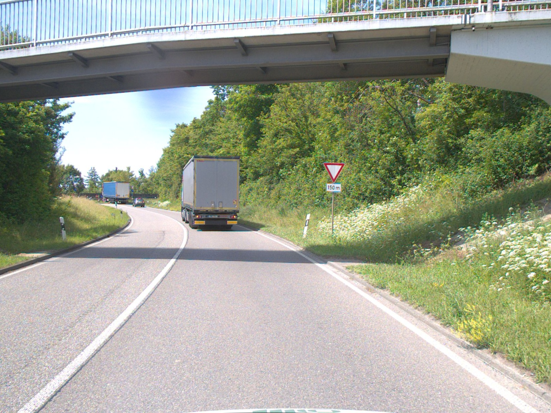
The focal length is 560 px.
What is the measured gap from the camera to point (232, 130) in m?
67.8

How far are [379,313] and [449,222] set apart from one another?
8.26 meters

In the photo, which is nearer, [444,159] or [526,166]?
[526,166]

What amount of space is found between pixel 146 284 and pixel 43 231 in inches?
597

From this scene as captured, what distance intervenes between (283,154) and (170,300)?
103ft

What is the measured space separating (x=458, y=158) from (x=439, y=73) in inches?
283

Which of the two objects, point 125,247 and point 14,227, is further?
point 14,227

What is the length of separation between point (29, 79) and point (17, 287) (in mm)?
7196

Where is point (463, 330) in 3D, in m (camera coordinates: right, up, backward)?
(2.17, -1.36, -6.46)

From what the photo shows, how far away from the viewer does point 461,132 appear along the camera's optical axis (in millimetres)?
22563

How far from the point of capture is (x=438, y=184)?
20385mm

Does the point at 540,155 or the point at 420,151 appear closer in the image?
the point at 540,155

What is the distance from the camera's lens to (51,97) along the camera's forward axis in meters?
17.4

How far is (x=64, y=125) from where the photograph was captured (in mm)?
29707

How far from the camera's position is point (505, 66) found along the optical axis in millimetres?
12768

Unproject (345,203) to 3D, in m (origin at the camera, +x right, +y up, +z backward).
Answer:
(3.42, 0.16, -27.28)

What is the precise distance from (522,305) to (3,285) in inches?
363

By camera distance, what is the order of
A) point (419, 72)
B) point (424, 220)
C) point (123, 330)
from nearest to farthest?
point (123, 330)
point (419, 72)
point (424, 220)

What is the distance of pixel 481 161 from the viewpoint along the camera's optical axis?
19.2m

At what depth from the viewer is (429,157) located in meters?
22.5

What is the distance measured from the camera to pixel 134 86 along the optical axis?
55.0 feet

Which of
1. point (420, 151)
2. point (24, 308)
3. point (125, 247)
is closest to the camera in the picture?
point (24, 308)

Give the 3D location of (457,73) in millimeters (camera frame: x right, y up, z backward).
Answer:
(4561, 3191, -14019)
